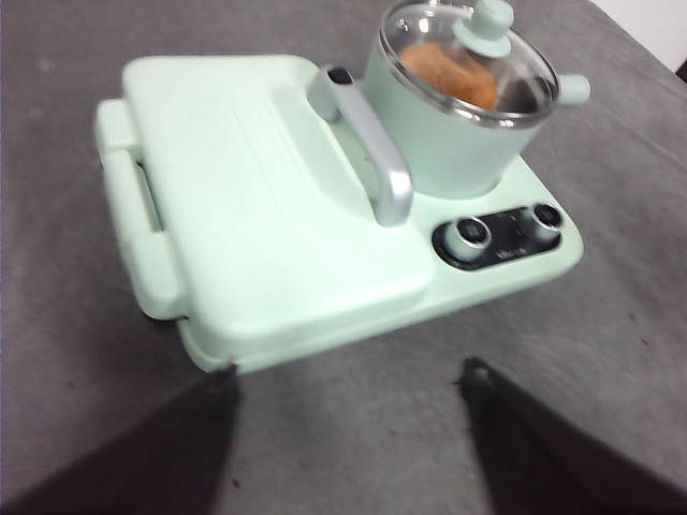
To aim straight at the orange-brown potato, how far up or down in the gripper frame should the gripper travel?
(A) 7 cm down
(B) 7 cm up
(B) 7 cm up
Measured only along the gripper's pointing direction, how far away from the fingertips is the orange-brown potato?
(A) 18 cm
(B) 32 cm
(B) 32 cm
What's the lateral misalignment of the orange-brown potato relative to the jaws?
(A) 8 cm left
(B) 8 cm right
(B) 8 cm right
